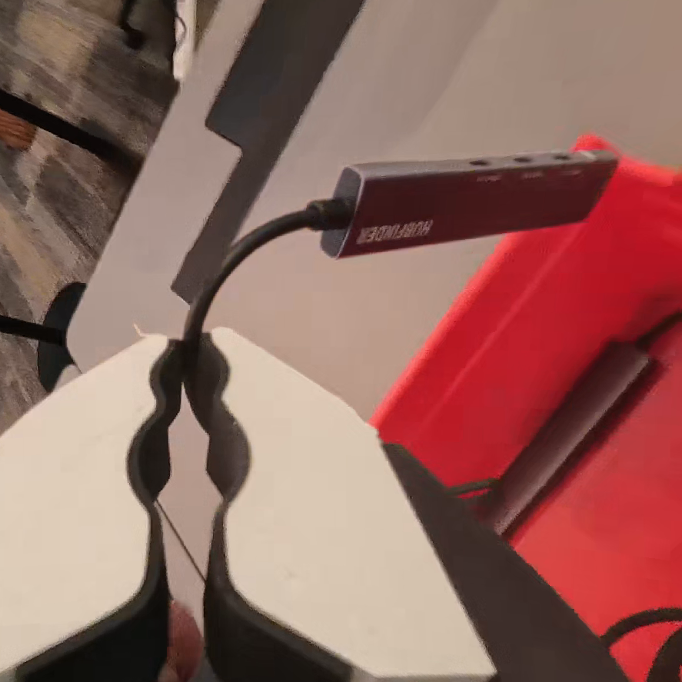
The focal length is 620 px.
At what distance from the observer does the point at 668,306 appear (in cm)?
31.2

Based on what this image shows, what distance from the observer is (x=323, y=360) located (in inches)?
16.53

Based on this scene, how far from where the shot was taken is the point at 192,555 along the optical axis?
0.459m

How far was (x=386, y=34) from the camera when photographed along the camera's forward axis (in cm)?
45.0

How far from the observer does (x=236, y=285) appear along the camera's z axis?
1.602 ft
